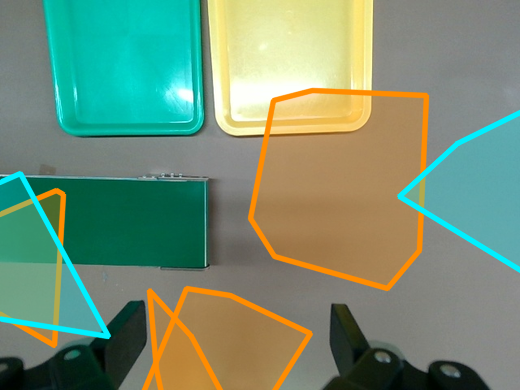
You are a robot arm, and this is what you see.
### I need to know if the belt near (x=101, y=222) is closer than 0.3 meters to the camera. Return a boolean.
False

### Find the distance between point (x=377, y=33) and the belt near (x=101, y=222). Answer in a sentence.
The estimated distance from the belt near (x=101, y=222) to point (x=377, y=33) is 0.563 meters.

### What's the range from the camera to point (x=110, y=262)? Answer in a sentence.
The distance between the lens and point (x=110, y=262) is 0.533 meters.

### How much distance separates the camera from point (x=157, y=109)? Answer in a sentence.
The distance from the camera to point (x=157, y=109) is 0.556 meters.

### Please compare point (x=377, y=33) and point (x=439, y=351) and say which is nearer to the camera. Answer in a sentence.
Comparing point (x=377, y=33) and point (x=439, y=351), the smaller distance from the camera belongs to point (x=377, y=33).

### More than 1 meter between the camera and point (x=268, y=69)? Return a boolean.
False

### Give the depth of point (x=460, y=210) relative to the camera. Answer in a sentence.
From the viewpoint of this photo, point (x=460, y=210) is 0.584 meters away.

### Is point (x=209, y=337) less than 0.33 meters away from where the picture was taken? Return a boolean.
False

